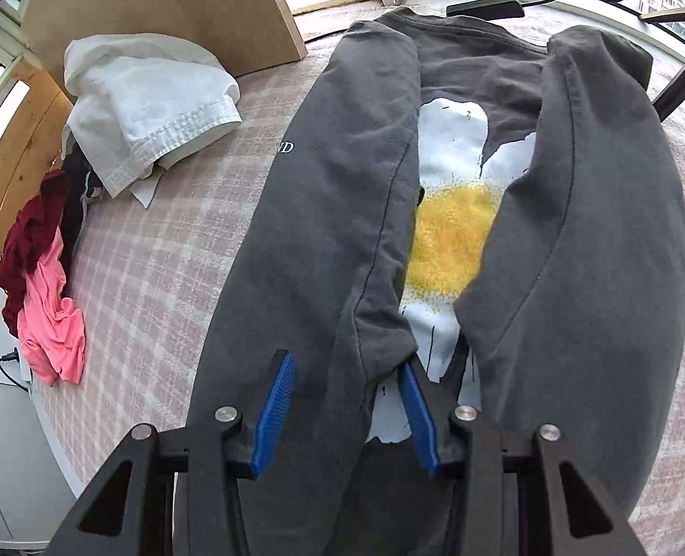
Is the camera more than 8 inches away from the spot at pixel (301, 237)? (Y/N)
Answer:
N
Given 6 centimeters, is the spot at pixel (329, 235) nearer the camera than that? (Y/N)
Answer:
N
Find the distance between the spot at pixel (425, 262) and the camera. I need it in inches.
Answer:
5.0 inches
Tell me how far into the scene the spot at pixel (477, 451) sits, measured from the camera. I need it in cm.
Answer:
5.6 centimeters
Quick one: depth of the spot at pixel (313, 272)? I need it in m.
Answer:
0.132 meters
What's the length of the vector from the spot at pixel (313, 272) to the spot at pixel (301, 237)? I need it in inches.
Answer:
0.7 inches
